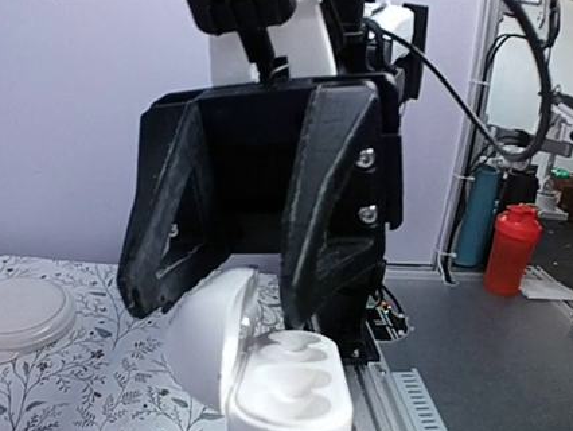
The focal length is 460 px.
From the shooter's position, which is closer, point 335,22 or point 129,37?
point 335,22

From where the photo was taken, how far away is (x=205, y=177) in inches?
6.85

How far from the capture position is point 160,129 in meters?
0.153

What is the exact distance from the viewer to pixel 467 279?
0.861m

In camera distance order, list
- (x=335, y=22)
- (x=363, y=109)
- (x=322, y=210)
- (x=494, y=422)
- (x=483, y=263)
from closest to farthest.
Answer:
(x=322, y=210) → (x=363, y=109) → (x=335, y=22) → (x=494, y=422) → (x=483, y=263)

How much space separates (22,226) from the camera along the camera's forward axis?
2.612 ft

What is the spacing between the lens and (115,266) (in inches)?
30.82

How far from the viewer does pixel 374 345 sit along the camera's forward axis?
2.042 feet

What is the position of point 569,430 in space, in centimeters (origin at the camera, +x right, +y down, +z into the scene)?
(36.2, 27.1, 46.4)

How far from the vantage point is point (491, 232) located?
0.888 meters

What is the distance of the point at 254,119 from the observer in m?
0.166

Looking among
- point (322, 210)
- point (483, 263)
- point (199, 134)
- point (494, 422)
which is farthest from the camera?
point (483, 263)

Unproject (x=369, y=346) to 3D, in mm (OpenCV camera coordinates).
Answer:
(115, 182, 614)

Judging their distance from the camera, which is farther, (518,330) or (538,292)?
(538,292)

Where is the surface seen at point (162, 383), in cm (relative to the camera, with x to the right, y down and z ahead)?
(-15.0, 20.1, 51.4)

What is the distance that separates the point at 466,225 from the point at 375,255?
776 mm

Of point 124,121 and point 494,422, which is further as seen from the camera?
point 124,121

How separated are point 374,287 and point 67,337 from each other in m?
0.434

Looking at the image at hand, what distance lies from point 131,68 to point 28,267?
0.396 m

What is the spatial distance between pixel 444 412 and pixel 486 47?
619 millimetres

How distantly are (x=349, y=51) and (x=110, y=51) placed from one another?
0.590 m

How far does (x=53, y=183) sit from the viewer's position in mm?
774

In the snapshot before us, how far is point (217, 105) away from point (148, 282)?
0.239ft
